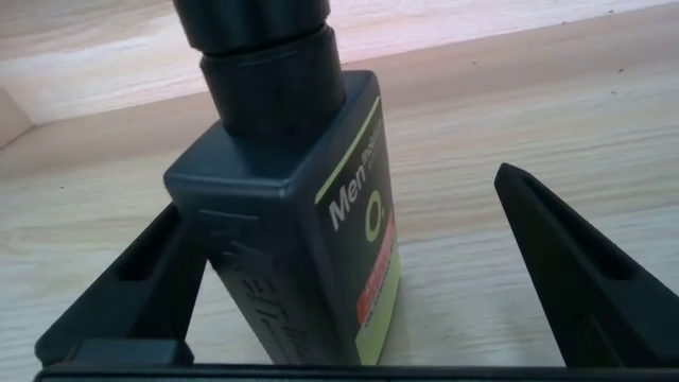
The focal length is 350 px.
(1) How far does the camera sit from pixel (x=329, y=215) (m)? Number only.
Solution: 0.08
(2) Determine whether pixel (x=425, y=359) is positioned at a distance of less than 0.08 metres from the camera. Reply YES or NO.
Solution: NO
